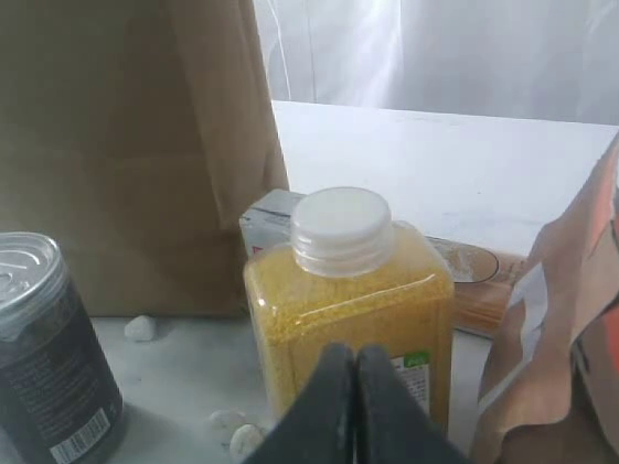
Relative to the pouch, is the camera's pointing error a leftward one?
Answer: yes
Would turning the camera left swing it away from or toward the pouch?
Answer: away from
